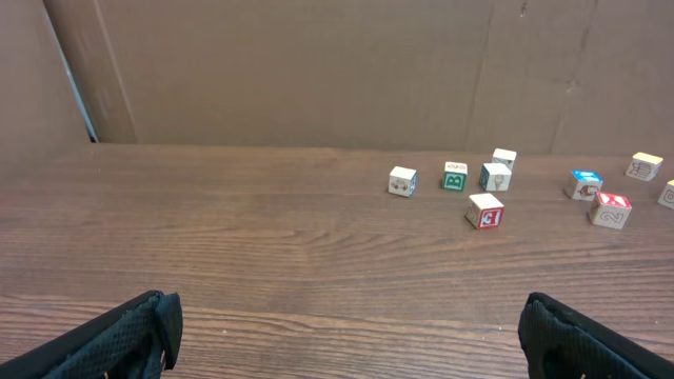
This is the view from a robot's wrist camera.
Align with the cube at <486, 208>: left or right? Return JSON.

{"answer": "right"}

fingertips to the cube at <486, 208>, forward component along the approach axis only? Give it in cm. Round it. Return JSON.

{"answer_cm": 27}

